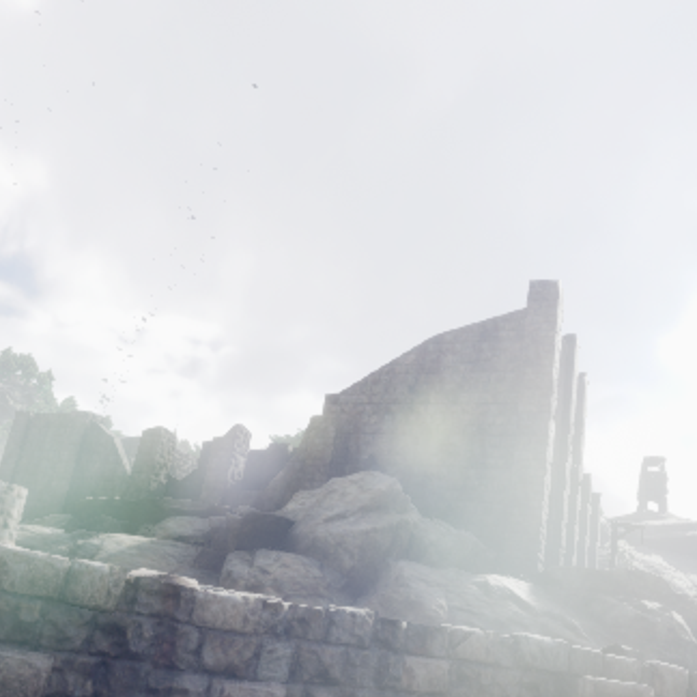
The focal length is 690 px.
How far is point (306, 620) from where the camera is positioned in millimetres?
6711

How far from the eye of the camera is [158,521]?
29.9 metres

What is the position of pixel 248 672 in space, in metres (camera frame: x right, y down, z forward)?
(-0.96, 3.17, 6.27)

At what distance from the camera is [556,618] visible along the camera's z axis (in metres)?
19.1

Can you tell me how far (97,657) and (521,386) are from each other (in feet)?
80.8

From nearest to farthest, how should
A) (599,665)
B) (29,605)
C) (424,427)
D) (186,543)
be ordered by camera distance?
(29,605), (599,665), (186,543), (424,427)

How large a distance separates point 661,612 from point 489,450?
980 cm

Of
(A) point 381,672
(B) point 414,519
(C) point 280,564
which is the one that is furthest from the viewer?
(B) point 414,519

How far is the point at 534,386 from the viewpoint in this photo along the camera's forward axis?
28243 mm

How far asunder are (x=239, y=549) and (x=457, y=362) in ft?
42.8

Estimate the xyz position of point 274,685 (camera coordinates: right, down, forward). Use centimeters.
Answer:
(-72, 333, 632)

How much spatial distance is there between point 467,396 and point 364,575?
11030 mm

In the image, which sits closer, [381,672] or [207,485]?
[381,672]

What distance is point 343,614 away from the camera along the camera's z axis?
22.7 feet

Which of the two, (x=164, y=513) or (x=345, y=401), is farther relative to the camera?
(x=345, y=401)

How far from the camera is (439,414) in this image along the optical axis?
29.7m

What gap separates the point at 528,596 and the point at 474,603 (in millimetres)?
1886

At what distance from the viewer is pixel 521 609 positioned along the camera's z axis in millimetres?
19102

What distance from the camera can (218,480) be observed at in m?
32.4

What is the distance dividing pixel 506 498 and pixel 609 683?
19.4 meters

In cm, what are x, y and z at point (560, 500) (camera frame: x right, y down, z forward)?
(964, 713, 3054)

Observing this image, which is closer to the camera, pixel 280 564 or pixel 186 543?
pixel 280 564

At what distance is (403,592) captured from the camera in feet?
61.2
